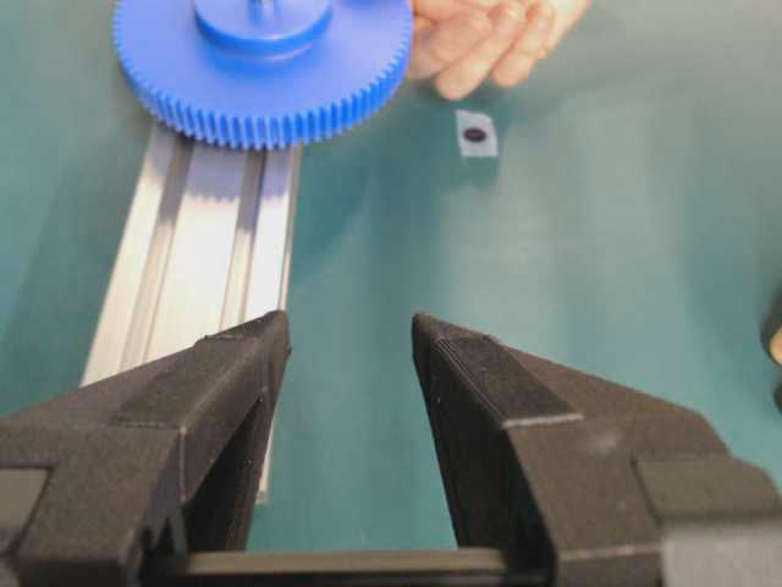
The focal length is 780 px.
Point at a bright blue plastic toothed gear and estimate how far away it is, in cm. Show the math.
Position in the image: (242, 73)
Opposite edges: (127, 74), (403, 74)
Span in the image = 403 - 127 = 276 px
Physical span ≈ 10.8 cm
Depth = focal length * physical span / span in the image = 780 * 10.8 / 276 = 30.5 cm
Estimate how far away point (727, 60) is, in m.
0.431
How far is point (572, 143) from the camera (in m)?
0.381
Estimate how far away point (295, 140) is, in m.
0.298
